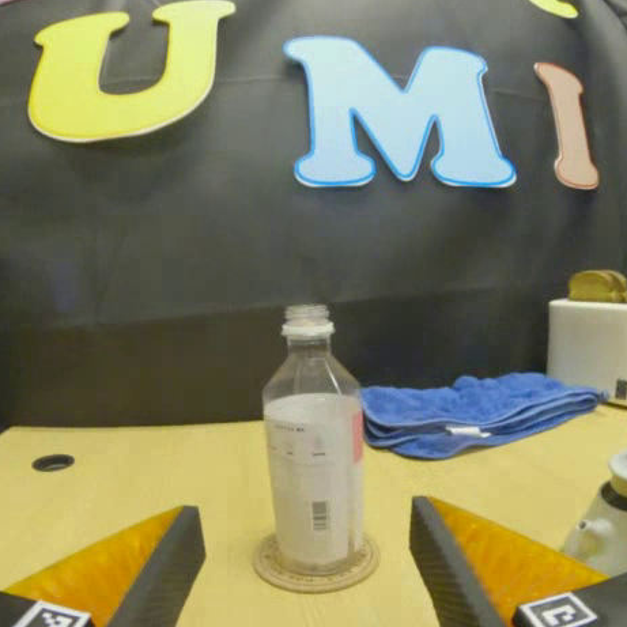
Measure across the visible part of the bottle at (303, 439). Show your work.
True span ≈ 5.9 cm
Edges: (267, 442), (362, 436)
Span in pixels = √((362 − 267)² + (442 − 436)²) = 95 px
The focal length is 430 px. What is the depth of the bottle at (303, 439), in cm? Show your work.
Distance from the camera = focal length × true span ÷ span in pixels = 430 × 5.9 ÷ 95 = 26.7 cm
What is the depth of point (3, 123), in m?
0.509
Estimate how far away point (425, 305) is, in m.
0.647
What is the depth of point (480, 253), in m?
0.654
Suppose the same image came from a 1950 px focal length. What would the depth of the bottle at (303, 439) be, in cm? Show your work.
Distance from the camera = focal length × true span ÷ span in pixels = 1950 × 5.9 ÷ 95 = 121.1 cm
